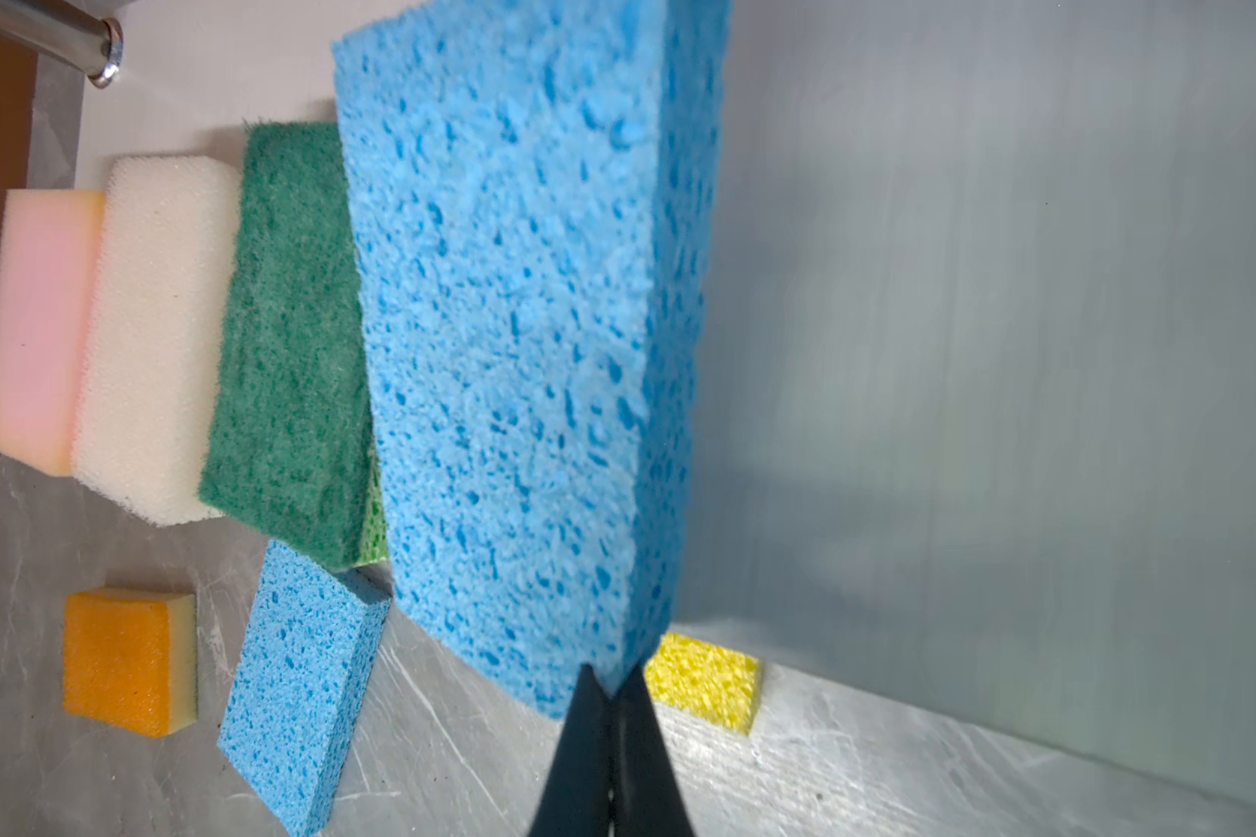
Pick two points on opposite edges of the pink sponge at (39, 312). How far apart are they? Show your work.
Actual span ≈ 9.9 cm
Edge pixels: (21, 461), (55, 190)
Apparent span = √((55 - 21)² + (461 - 190)²) = 273 px
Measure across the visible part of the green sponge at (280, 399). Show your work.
Actual span ≈ 12.3 cm
Edge pixels: (253, 127), (296, 550)
Apparent span = √((296 - 253)² + (550 - 127)²) = 425 px
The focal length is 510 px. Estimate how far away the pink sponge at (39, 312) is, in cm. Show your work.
Distance = focal length × actual span / apparent span = 510 × 9.9 / 273 = 18.5 cm
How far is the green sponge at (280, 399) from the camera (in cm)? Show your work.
Distance = focal length × actual span / apparent span = 510 × 12.3 / 425 = 14.8 cm
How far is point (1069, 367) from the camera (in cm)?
9.0
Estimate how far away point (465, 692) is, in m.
0.220
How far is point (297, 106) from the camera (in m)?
0.184
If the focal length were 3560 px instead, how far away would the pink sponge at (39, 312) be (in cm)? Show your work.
Distance = focal length × actual span / apparent span = 3560 × 9.9 / 273 = 129.1 cm
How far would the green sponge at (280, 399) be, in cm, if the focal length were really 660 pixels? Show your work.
Distance = focal length × actual span / apparent span = 660 × 12.3 / 425 = 19.1 cm
